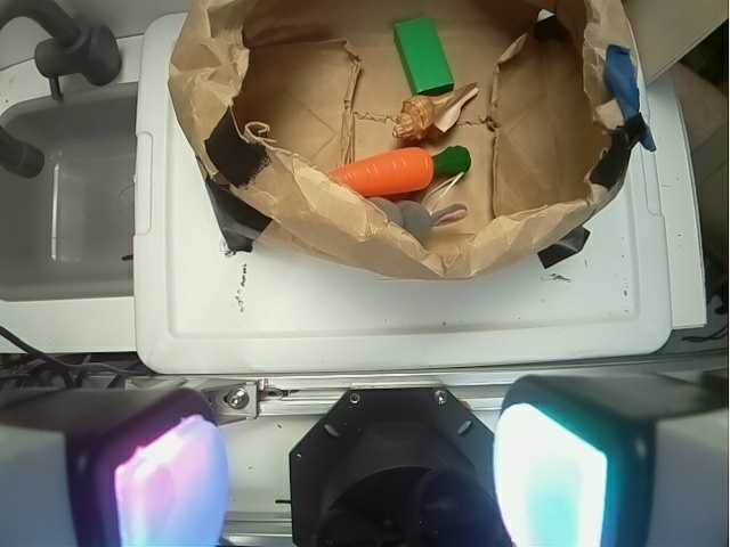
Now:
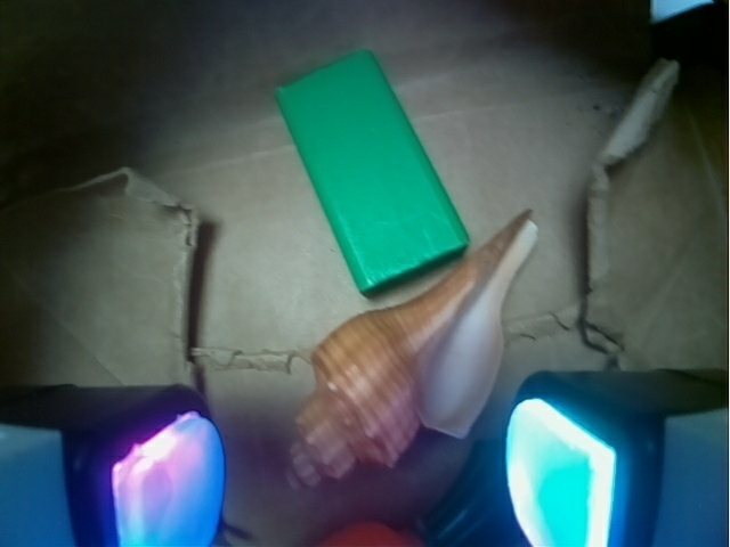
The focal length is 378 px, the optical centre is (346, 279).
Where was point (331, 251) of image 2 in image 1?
[405, 86]
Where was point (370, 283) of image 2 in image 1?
[419, 91]
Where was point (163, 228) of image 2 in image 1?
[345, 66]
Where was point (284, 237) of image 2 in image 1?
[388, 78]
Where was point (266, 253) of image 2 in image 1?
[381, 83]
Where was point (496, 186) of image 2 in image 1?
[466, 73]
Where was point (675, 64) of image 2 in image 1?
[525, 35]
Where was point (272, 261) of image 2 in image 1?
[382, 86]
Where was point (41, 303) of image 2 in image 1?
[285, 87]
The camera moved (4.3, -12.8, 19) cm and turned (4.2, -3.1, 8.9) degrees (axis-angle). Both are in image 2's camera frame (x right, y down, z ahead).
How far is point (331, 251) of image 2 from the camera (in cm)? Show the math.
Match in image 1: (405, 86)
Lens distortion: small
With the camera's turn undone = (405, 86) rotated by (-4.2, 3.1, -8.9) degrees = (396, 110)
Shift in y = 110 − 251 = -141 px
Pixels from centre = 110 − 279 = -169 px
Depth = (focal length × move down − pixels from centre × move ahead) ÷ shift = (378 × (-12.8) − (-169) × 19) ÷ (-141) = (-4838.4 − (-3211)) ÷ (-141) = -1627.4 ÷ (-141) = 11.5 cm
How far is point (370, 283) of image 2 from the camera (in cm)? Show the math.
Match in image 1: (419, 91)
Lens distortion: small
With the camera's turn undone = (419, 91) rotated by (-4.2, 3.1, -8.9) degrees = (410, 112)
Shift in y = 112 − 283 = -171 px
Pixels from centre = 112 − 279 = -167 px
Depth = (focal length × move down − pixels from centre × move ahead) ÷ shift = (378 × (-12.8) − (-167) × 19) ÷ (-171) = (-4838.4 − (-3173)) ÷ (-171) = -1665.4 ÷ (-171) = 9.7 cm
